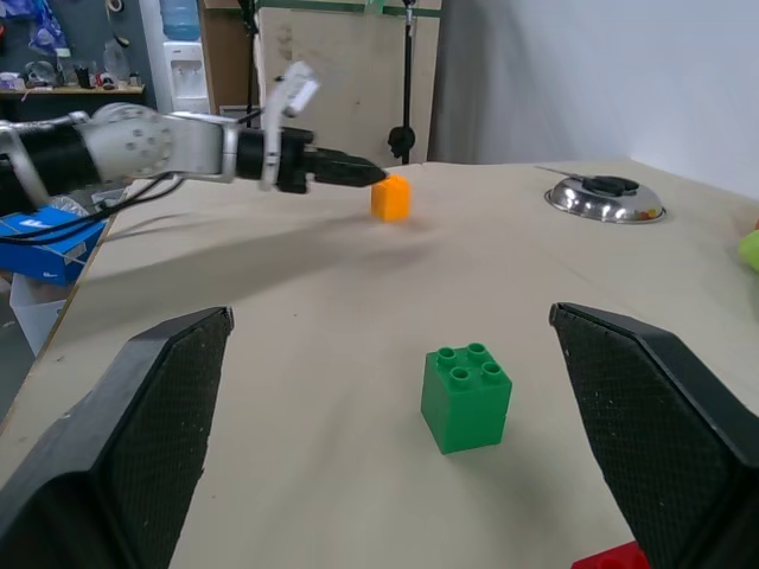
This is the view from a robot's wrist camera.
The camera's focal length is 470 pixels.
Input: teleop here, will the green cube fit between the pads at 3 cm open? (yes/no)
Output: No
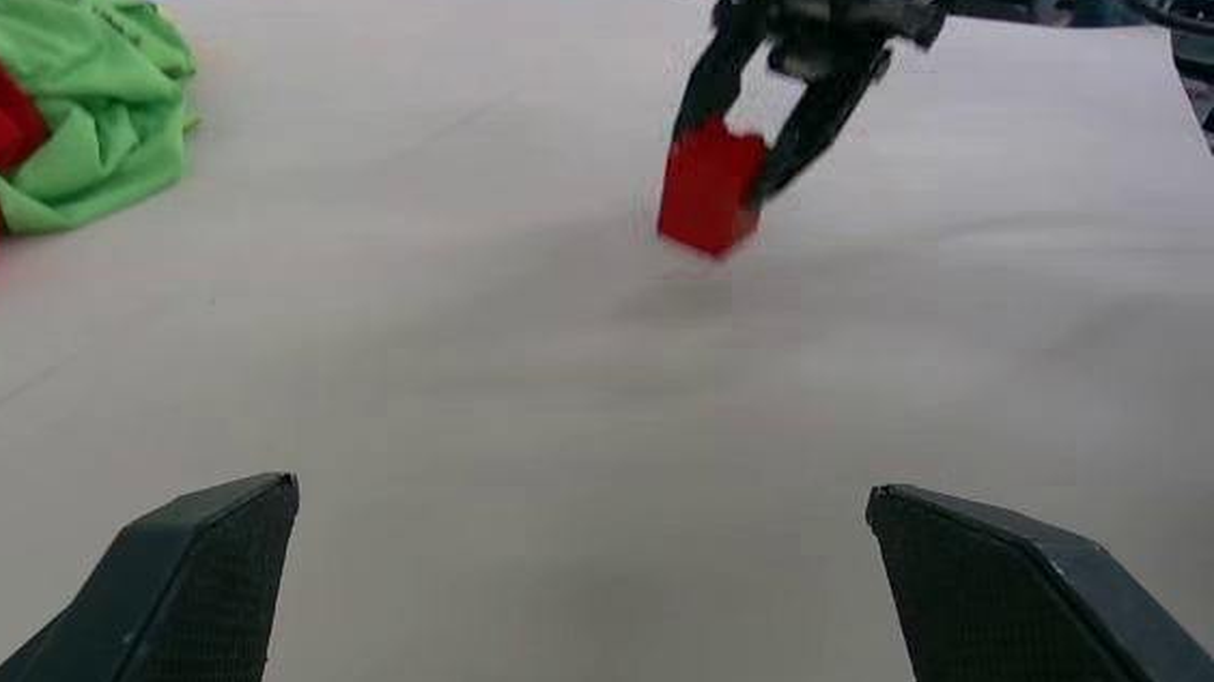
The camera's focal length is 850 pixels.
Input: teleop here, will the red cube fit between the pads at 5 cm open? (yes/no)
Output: Yes
